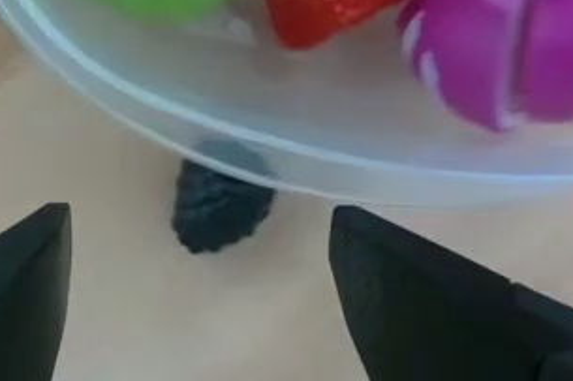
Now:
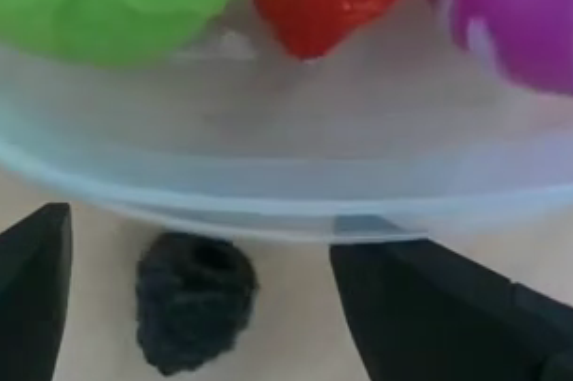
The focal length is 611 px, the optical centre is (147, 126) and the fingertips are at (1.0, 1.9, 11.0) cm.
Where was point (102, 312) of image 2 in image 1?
[147, 198]
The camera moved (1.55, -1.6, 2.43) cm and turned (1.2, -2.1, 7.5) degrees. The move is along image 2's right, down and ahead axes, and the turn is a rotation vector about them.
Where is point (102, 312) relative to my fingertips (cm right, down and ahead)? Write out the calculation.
Match in image 1: (147, 198)
Lens distortion: small
Without the rotation = (147, 198) rotated by (-1.2, 2.1, -7.5) degrees = (180, 209)
Disparity in y = 209 - 312 = -103 px
Pixels from centre = 209 - 126 = 83 px
Depth = (focal length · move down - pixels from centre · move ahead) / disparity = (611 · (-1.6) - 83 · 2.43) / (-103) = (-977.6 - 201.69) / (-103) = -1179.29 / (-103) = 11.4 cm
Right of the camera = (x - centre x) · depth / focal length = (102 - 147) · 11.4 / 611 = -0.8 cm
Down from the camera = (y - centre y) · depth / focal length = (312 - 126) · 11.4 / 611 = 3.5 cm
From the fingertips = (right, down, depth) - fingertips = (-0.8, 3.5, 11.4) - (1.0, 1.9, 11.0) = (-1.8, 1.6, 0.4) cm
Would the fingertips close on that exact spot? maybe
